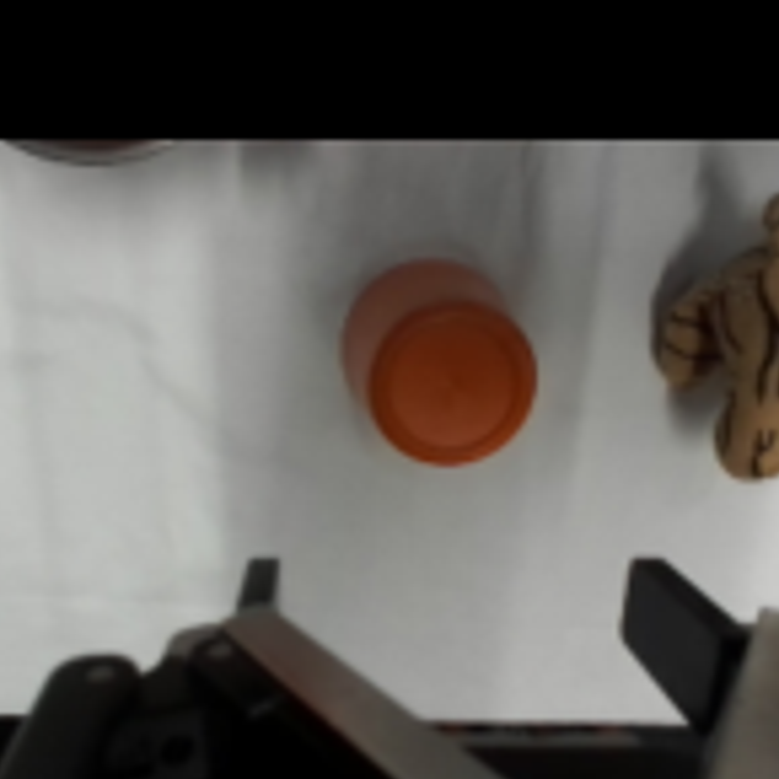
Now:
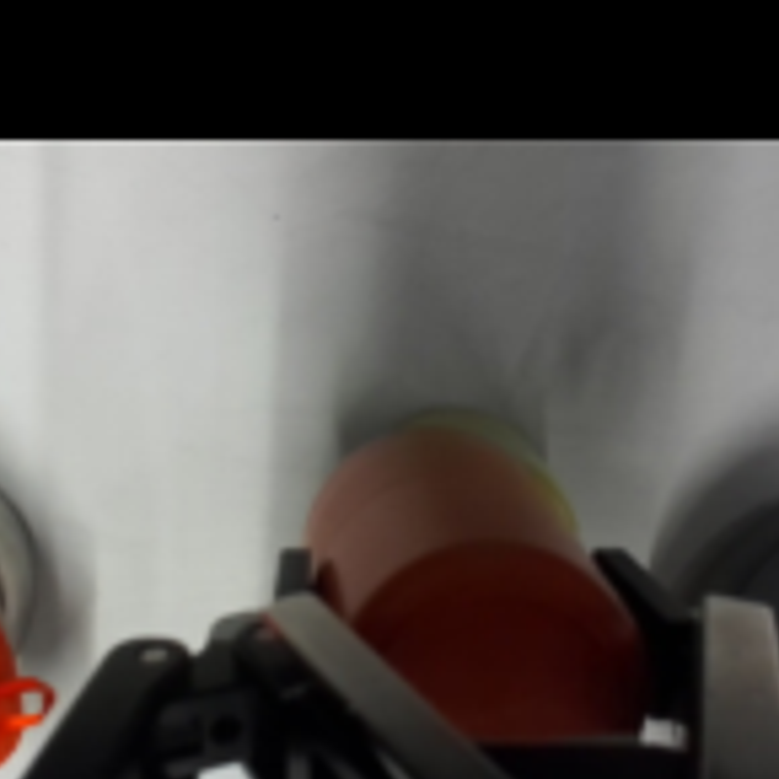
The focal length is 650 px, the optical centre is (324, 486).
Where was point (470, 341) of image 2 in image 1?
out of view
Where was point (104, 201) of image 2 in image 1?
out of view
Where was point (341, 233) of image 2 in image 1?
out of view
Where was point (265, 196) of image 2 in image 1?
out of view
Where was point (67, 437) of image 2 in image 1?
out of view
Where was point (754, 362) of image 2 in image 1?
out of view
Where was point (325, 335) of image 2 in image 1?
out of view
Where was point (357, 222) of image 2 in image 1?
out of view
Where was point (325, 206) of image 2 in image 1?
out of view
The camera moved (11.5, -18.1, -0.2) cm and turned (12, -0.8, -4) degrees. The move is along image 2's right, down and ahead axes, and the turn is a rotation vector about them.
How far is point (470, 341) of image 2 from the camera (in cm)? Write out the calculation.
Same point in image 1: out of view, so can't triangulate
Depth by eye ≈ 26.1 cm
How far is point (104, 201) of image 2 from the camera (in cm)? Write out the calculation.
Same point in image 1: out of view, so can't triangulate
Depth by eye ≈ 26.3 cm
